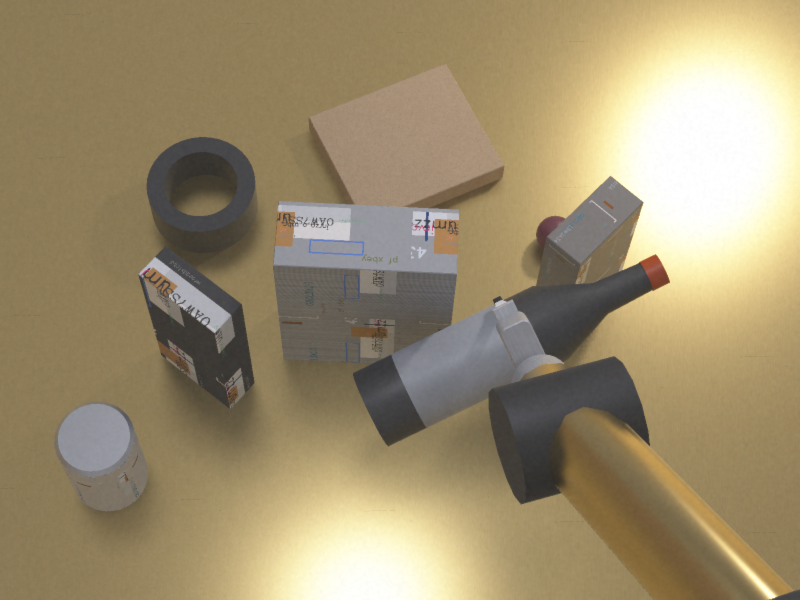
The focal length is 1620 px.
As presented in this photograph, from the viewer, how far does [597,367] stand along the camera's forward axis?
1.210m

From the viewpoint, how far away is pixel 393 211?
1.481 meters

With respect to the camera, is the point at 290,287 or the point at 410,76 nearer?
the point at 290,287

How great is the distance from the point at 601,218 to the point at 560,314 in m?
0.114

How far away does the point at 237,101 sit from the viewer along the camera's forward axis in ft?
5.839

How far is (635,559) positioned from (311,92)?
864mm

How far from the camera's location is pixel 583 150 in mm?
1762

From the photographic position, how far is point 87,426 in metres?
1.498

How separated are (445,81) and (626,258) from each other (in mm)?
276

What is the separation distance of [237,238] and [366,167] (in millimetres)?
155

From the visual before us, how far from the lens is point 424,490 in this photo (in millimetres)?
1593

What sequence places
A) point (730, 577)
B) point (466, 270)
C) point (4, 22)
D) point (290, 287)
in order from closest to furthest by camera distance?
point (730, 577), point (290, 287), point (466, 270), point (4, 22)

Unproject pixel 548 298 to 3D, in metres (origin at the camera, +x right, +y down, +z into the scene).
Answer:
(0.135, -0.001, 1.482)

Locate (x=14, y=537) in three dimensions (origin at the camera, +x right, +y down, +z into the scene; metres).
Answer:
(-0.371, 0.229, 1.565)

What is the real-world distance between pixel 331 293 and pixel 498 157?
1.030 ft

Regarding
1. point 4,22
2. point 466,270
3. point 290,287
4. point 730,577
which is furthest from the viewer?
point 4,22

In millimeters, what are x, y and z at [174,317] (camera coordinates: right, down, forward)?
(-209, 16, 1507)

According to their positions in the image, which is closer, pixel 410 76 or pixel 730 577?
pixel 730 577

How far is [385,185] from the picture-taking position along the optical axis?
1708mm

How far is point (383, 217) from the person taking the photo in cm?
147.8

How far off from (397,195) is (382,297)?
225 millimetres

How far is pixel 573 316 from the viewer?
1.479 m

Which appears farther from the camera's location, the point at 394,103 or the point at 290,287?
the point at 394,103
